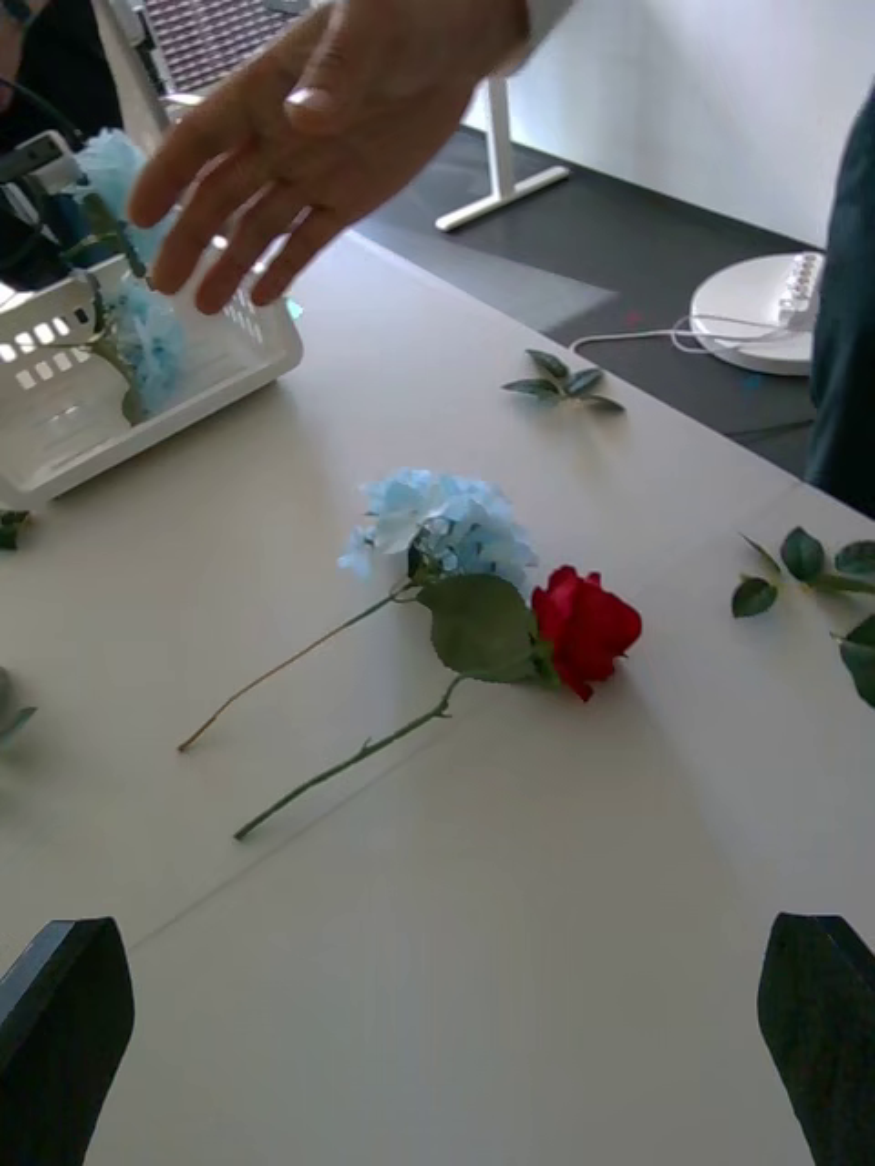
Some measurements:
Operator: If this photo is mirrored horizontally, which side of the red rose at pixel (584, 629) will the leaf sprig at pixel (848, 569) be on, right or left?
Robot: left
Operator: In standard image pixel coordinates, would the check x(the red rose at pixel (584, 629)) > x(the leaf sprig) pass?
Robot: no
